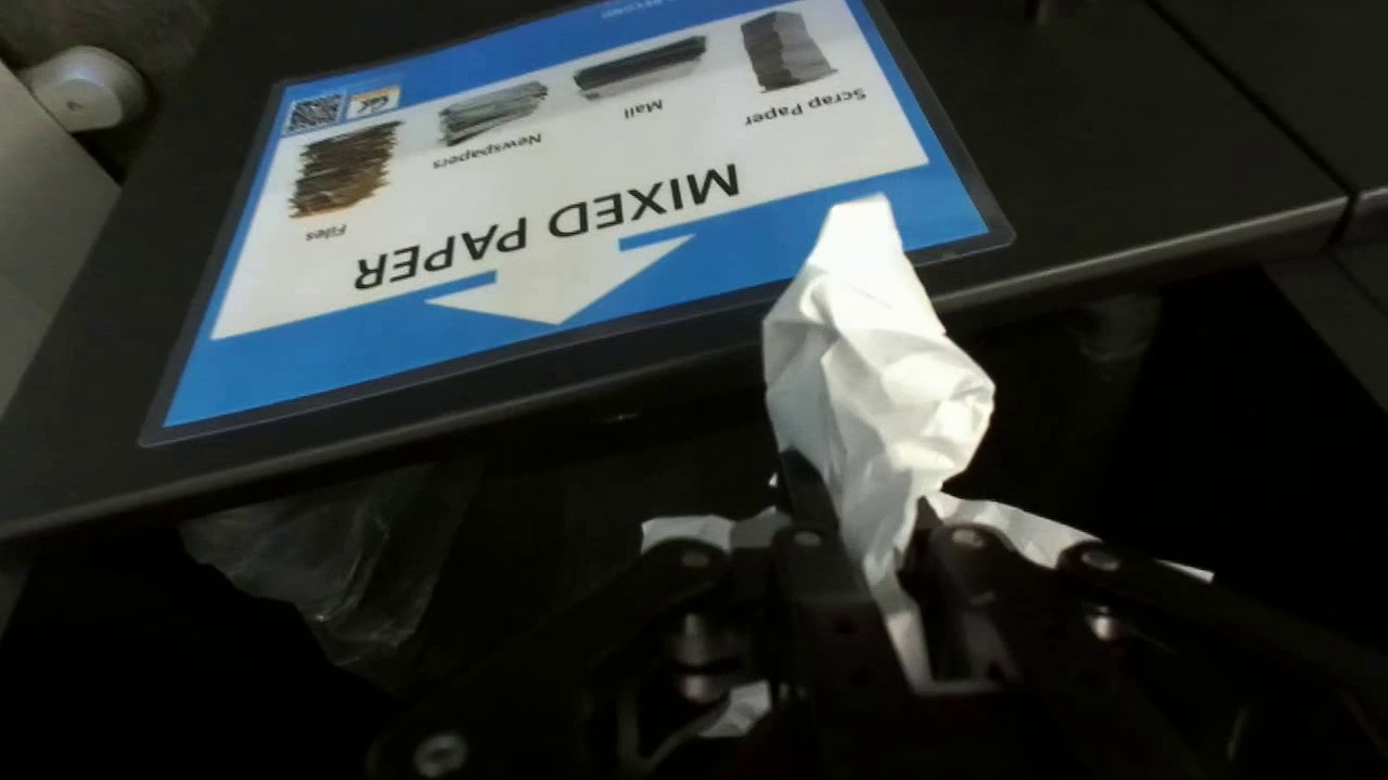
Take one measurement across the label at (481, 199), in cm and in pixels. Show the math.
Actual span: about 27.9 cm
Edges: (220, 267), (909, 88)
Span in pixels = sqrt((909 - 220)^2 + (267 - 88)^2) = 712 px
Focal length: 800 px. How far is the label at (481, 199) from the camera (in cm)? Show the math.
Depth = focal length * actual span / span in pixels = 800 * 27.9 / 712 = 31.3 cm
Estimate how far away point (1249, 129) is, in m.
0.253
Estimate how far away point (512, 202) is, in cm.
30.6
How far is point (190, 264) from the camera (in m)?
0.325
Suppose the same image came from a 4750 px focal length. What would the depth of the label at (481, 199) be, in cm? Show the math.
Depth = focal length * actual span / span in pixels = 4750 * 27.9 / 712 = 186.1 cm
